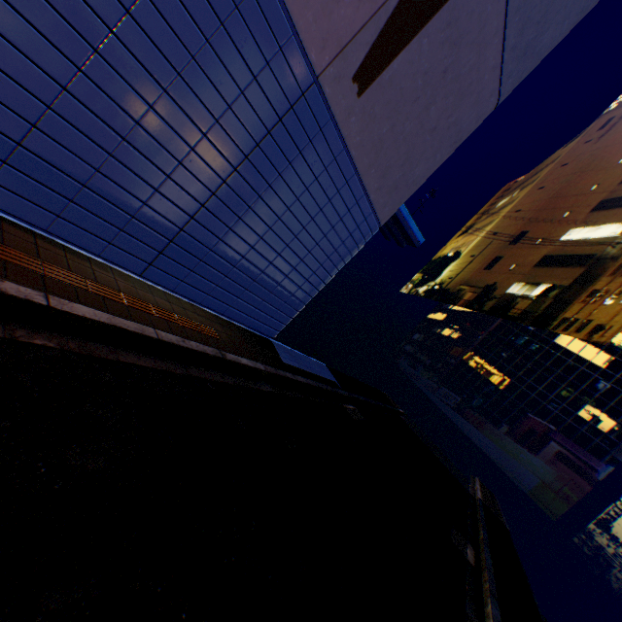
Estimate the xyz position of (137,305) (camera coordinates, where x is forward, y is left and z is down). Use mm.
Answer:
(4656, 2597, -80)

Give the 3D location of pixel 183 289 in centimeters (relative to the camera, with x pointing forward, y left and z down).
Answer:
(621, 255, -44)

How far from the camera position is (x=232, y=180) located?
539 cm

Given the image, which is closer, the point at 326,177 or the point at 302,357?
the point at 326,177

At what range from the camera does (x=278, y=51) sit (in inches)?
179

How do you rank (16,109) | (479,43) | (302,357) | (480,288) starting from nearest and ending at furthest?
(16,109)
(479,43)
(302,357)
(480,288)

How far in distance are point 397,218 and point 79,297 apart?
2784 inches

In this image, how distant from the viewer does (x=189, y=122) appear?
14.6 feet

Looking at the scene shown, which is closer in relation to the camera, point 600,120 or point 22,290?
point 22,290

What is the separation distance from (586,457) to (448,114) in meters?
102

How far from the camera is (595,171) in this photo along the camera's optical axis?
3105cm

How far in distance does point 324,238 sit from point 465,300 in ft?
95.1

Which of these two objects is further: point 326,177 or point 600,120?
point 600,120

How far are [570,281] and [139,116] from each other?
2786cm

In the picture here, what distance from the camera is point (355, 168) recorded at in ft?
22.7

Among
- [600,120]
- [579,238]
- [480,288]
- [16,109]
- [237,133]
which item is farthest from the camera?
[600,120]

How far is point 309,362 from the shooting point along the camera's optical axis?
10.7 m

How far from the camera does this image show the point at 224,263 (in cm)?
641

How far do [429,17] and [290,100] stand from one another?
3168 millimetres

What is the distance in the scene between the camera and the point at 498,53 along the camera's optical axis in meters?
7.27

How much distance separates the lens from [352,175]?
6949mm

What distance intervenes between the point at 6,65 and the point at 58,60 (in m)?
0.47

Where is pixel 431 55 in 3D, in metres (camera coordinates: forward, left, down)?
(6.20, -2.39, -5.09)
